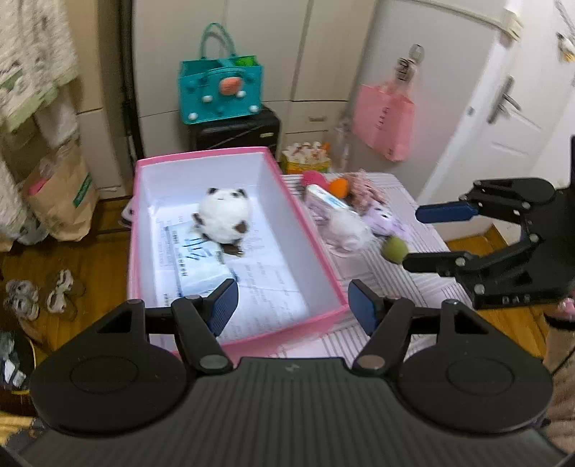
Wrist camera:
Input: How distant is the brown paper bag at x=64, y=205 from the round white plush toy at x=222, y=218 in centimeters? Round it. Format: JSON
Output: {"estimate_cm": 84}
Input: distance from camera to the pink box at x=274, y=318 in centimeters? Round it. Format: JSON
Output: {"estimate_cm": 33}
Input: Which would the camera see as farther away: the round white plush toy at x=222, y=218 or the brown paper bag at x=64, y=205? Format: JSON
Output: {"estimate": "brown paper bag"}
